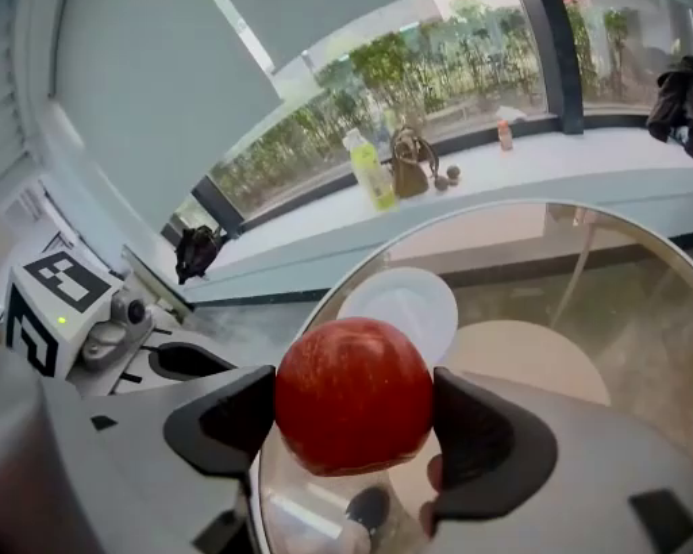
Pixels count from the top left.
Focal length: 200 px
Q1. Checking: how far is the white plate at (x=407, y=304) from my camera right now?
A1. 24.6 cm

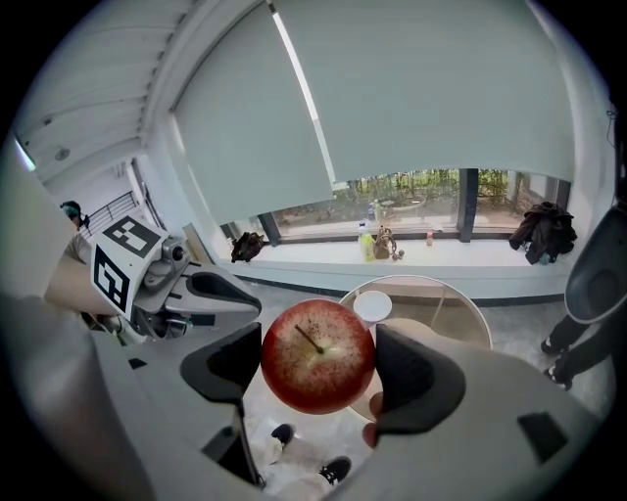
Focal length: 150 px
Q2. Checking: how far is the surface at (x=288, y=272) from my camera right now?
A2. 134.8 cm

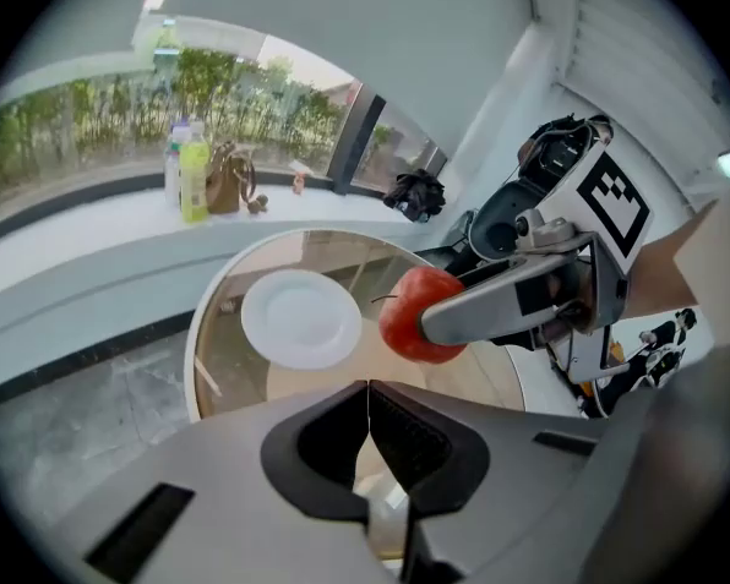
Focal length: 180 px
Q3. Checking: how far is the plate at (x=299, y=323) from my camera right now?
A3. 22.0 cm

